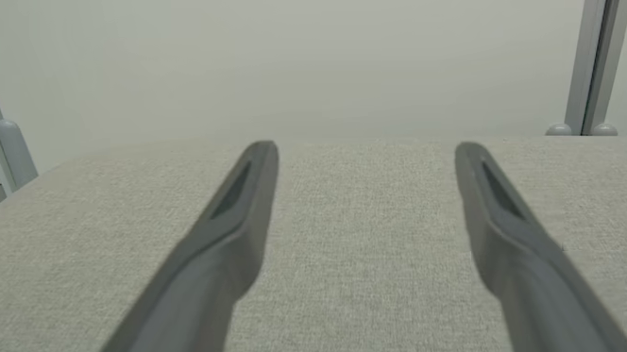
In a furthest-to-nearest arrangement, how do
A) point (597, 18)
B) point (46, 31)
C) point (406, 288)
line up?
point (46, 31)
point (597, 18)
point (406, 288)

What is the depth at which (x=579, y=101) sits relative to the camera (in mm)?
667

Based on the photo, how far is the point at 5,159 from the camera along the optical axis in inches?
38.16

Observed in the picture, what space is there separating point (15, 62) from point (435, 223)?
0.81 meters

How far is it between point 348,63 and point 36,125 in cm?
58.7

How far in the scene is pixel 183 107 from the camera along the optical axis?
81.0 cm

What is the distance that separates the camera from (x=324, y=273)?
0.946ft

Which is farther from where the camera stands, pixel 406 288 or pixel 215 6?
pixel 215 6

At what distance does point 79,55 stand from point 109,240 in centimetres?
55.9

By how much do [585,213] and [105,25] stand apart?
0.74m

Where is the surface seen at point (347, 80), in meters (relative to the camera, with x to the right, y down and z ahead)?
(0.055, -0.150, 0.724)

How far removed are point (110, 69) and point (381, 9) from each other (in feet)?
1.51

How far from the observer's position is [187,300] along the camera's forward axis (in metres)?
0.07

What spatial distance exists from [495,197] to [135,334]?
0.204 ft

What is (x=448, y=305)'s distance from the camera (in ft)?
0.83

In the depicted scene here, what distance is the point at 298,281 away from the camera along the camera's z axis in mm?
286

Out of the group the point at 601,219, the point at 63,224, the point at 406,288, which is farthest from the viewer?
the point at 63,224

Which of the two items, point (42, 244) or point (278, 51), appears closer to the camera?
point (42, 244)

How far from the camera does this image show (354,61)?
0.70 meters

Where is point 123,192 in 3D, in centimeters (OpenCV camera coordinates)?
(-15.8, 1.3, 41.6)

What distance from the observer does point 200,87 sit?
0.78m

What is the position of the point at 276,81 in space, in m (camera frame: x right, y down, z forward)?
(-0.059, -0.152, 0.750)

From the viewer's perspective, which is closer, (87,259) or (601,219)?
(601,219)
